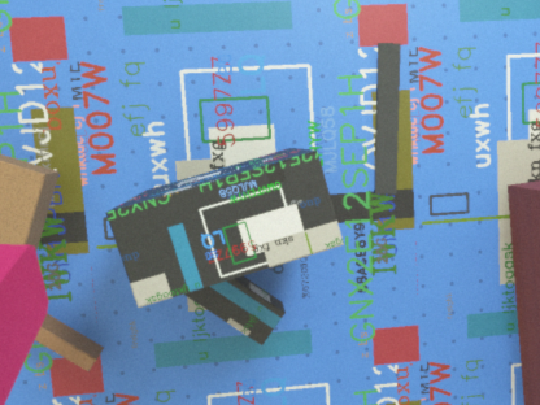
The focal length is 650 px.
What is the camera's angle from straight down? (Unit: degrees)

6

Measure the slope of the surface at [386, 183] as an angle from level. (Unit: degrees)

0

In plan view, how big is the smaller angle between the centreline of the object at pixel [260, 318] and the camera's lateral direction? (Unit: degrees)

35

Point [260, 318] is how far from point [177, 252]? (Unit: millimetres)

123

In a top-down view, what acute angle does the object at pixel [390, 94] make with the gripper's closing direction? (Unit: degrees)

90

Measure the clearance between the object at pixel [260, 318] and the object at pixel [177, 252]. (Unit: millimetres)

5

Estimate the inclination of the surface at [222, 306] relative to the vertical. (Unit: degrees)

90

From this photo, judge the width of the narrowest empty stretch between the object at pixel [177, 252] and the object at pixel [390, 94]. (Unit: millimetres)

43

